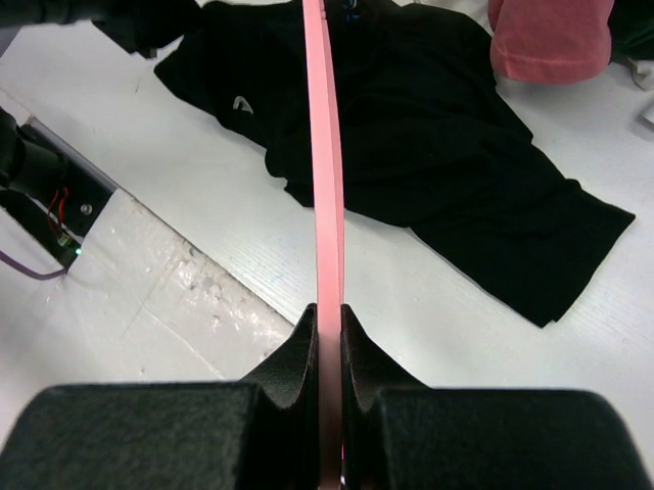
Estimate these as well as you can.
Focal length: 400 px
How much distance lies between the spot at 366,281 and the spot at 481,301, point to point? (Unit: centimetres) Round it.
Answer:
~11 centimetres.
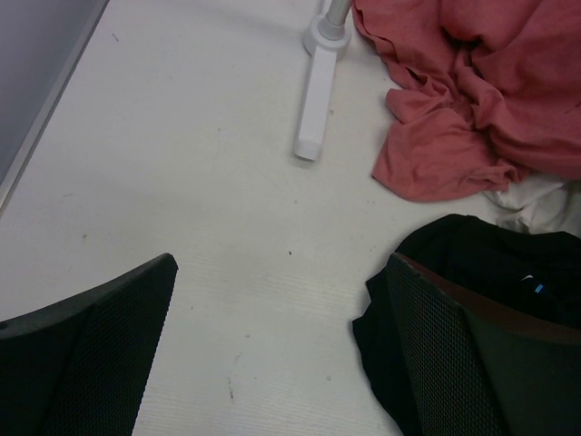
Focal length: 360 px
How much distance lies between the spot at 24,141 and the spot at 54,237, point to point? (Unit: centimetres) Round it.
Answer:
~12 centimetres.
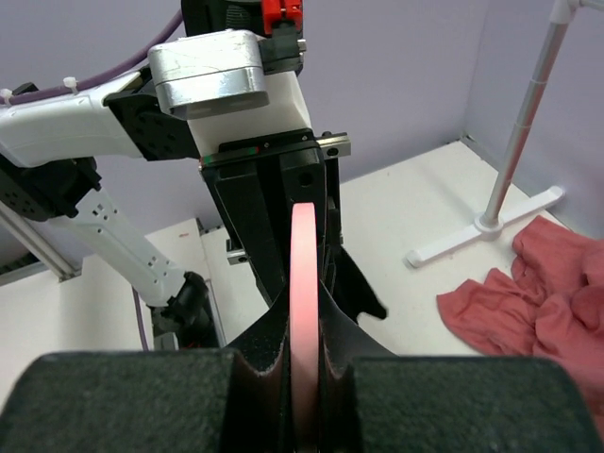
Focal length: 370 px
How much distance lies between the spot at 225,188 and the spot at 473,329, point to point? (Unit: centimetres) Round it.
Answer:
~55 centimetres.
